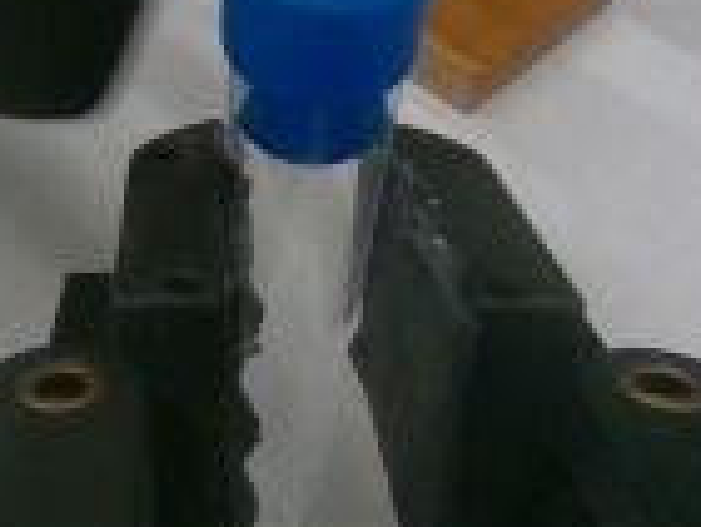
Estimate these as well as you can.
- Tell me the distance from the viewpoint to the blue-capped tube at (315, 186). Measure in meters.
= 0.075
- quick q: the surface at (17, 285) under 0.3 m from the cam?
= yep
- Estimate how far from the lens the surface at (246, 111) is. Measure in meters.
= 0.071
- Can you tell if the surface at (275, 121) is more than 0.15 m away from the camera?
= nope
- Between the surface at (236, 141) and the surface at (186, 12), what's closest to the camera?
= surface at (236, 141)
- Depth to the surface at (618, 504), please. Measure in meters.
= 0.068
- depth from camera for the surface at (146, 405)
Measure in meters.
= 0.069
